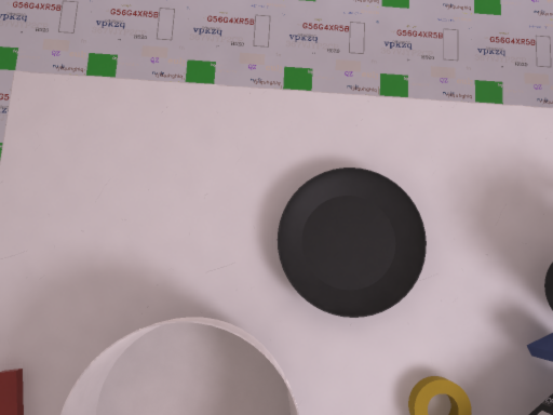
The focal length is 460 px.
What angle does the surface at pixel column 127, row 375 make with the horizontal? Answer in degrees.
0
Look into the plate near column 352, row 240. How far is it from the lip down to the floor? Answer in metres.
0.019
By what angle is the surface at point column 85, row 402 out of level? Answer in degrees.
87
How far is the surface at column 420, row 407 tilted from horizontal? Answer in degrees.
2
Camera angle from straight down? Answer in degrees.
9
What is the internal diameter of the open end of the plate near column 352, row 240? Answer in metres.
0.156
